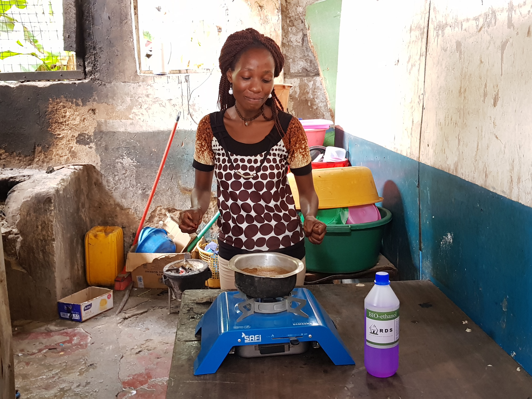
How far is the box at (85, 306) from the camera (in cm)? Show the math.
Endpoints: (59, 315), (112, 291)
Real size ~ 37.2 cm
Apparent size = sqrt((112 - 59)**2 + (315 - 291)**2) = 58 px
Focal length ~ 400 px
Distance = focal length * real size / apparent size = 400 * 37.2 / 58 = 256.6 cm
